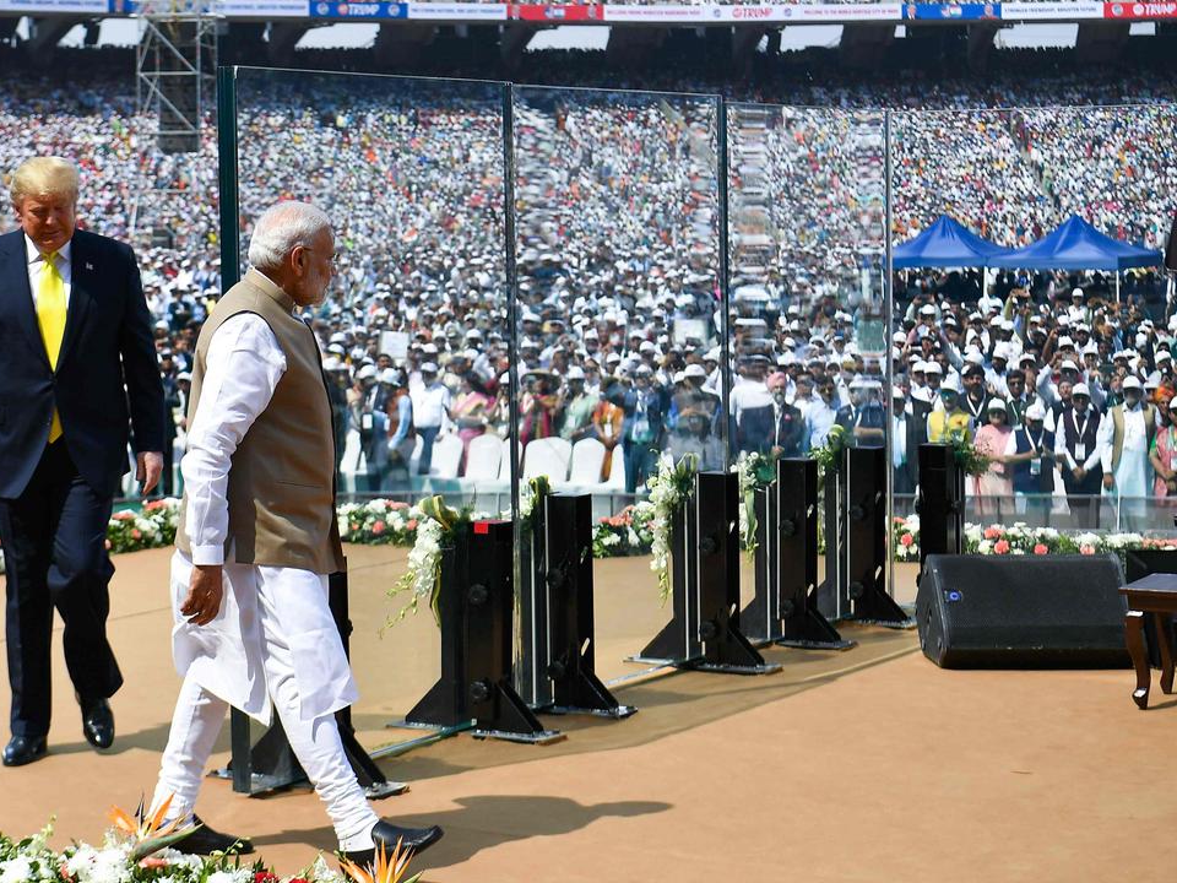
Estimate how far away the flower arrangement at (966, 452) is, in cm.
843.0
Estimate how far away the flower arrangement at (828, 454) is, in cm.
708.6
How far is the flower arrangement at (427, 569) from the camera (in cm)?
507.4
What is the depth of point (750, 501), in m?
6.672
